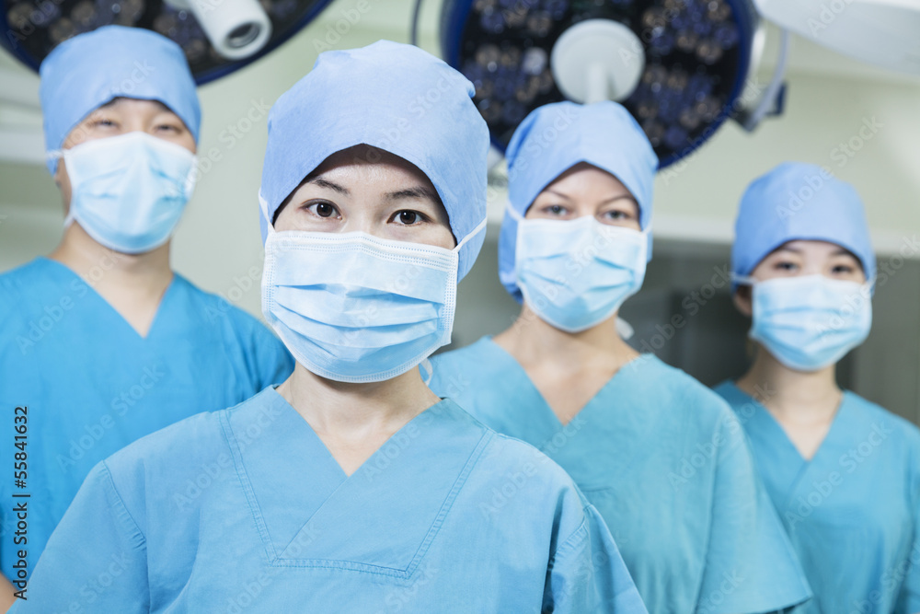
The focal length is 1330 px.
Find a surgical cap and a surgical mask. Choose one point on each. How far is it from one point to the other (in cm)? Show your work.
Surgical cap: at (388, 123), depth ≈ 105.3 cm
Surgical mask: at (360, 301), depth ≈ 104.9 cm
Difference across the image ≈ 14.2 cm
Depth difference = 105.3 - 104.9 = 0.4 cm
Straight-line distance = √(difference across the image² + depth difference²) = √(14.2² + 0.4²) = 14.2 cm
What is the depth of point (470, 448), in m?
1.10
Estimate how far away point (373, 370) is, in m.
1.08
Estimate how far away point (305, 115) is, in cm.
107.4
